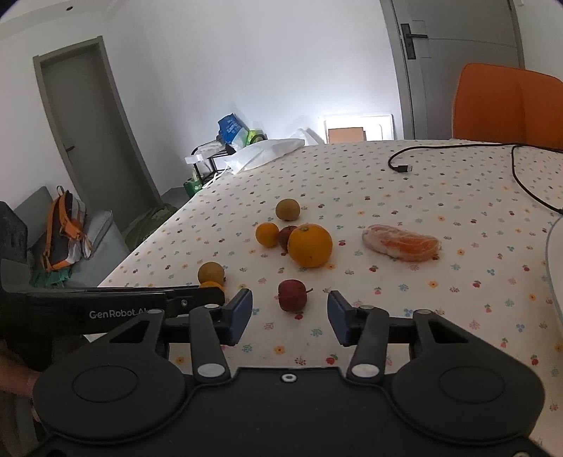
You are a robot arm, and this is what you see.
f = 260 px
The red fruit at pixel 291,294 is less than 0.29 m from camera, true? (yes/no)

yes

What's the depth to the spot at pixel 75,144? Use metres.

approx. 1.729 m

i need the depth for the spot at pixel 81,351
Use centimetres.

approx. 5.1 cm

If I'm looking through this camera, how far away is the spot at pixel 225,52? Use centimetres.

approx. 158.1 cm

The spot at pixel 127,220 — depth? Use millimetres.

approx. 2349 mm

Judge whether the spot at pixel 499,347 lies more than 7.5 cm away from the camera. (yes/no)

yes

